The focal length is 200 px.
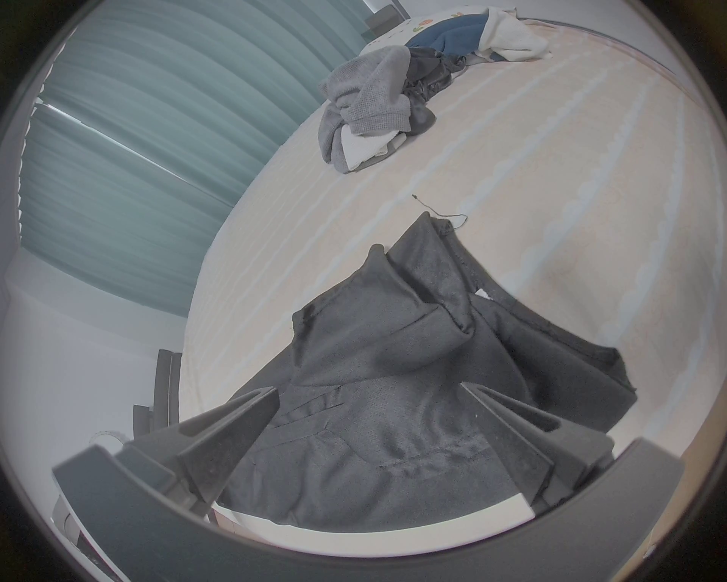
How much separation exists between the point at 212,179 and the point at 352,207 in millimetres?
1484

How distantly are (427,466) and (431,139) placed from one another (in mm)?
348

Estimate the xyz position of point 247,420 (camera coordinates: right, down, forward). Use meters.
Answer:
(-0.046, 0.052, 0.063)

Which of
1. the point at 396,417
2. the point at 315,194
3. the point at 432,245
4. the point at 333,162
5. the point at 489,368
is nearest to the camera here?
the point at 489,368

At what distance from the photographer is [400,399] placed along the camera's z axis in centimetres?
12.9

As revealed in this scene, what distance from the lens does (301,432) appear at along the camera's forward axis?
0.588ft

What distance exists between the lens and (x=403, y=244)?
0.550 ft

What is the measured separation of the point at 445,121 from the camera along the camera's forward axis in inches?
8.45

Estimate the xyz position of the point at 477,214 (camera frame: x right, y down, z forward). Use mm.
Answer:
(103, -68, 154)

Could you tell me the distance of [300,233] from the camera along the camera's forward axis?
1.085 feet

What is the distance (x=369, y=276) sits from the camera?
0.627ft

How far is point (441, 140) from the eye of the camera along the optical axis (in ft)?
0.680

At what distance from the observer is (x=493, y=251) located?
13.8cm

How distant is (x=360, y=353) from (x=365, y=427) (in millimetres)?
61

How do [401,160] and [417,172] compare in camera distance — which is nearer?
[417,172]

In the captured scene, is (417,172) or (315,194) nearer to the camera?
(417,172)

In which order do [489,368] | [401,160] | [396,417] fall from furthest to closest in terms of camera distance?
[401,160] → [396,417] → [489,368]

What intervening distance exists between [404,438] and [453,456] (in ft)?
0.117

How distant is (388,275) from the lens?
169 mm

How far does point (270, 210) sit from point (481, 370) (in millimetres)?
588

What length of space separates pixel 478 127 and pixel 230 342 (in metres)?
0.591

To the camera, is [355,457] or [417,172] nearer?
[355,457]

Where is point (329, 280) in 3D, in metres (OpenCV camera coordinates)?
(-0.041, -0.013, 0.242)
